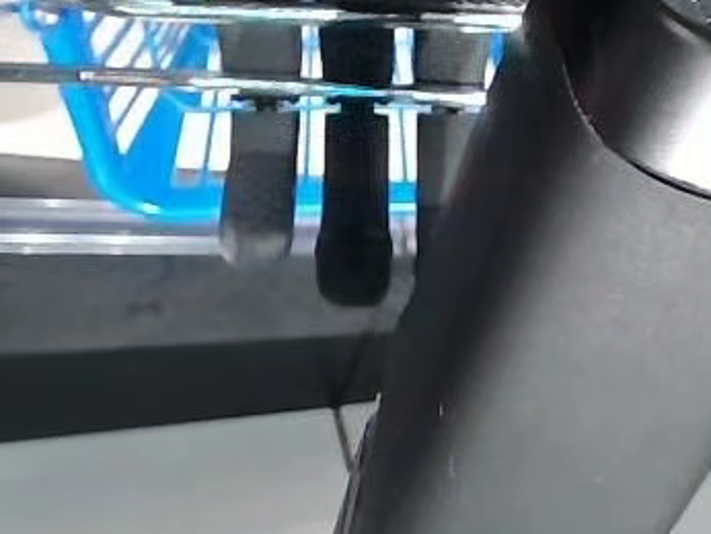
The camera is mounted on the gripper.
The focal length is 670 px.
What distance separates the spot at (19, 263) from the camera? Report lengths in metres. 0.641 m
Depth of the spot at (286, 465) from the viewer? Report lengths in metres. 0.878 m
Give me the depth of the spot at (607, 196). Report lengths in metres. 0.065 m
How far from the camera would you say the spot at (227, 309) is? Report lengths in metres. 0.749 m
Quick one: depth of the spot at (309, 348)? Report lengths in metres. 0.834 m
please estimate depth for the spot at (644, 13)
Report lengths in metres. 0.058 m
